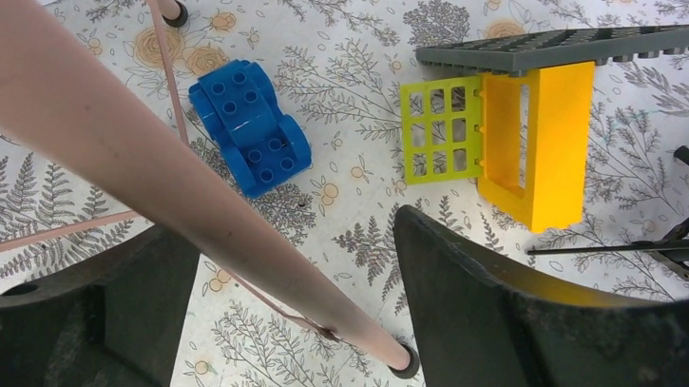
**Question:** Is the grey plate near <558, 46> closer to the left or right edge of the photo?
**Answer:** Right

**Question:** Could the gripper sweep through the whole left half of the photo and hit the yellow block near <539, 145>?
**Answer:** No

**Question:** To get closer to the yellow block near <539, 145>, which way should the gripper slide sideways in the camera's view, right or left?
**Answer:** Right

